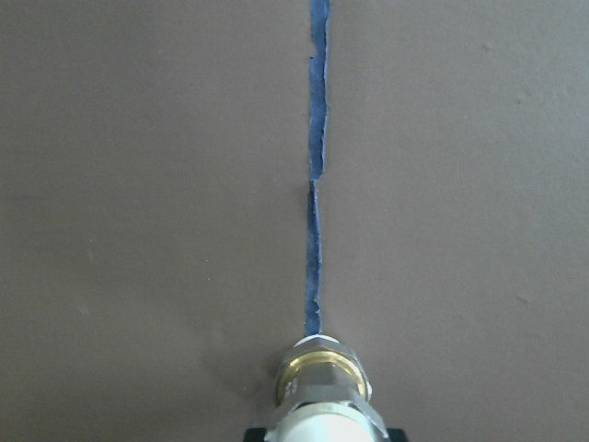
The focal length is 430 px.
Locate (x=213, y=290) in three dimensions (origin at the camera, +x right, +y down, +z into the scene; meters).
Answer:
(-0.041, 0.033, 0.213)

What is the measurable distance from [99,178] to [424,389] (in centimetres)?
19.4

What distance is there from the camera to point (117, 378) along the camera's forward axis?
216 millimetres

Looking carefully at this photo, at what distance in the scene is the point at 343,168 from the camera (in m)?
0.208

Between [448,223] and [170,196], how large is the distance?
0.137m

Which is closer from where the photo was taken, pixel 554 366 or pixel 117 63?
pixel 117 63

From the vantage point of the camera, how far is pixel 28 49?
0.647 feet

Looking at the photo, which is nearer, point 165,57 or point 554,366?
point 165,57

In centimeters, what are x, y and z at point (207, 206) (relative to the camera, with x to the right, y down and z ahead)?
(-4.2, -0.8, 20.8)

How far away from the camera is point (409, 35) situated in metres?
0.202

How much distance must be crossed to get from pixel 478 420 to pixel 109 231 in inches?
8.34

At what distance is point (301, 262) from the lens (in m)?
0.212

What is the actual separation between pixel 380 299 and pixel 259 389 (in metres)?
0.077

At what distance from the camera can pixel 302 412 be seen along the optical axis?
0.142 meters

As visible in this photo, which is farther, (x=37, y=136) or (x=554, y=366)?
(x=554, y=366)

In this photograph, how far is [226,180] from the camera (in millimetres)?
207

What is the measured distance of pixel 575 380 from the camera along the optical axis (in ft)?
0.736

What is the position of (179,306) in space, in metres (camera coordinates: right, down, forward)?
(-0.057, 0.041, 0.213)

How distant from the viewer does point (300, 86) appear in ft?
0.666

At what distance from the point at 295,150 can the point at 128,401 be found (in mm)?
152

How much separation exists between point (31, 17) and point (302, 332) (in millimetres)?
196
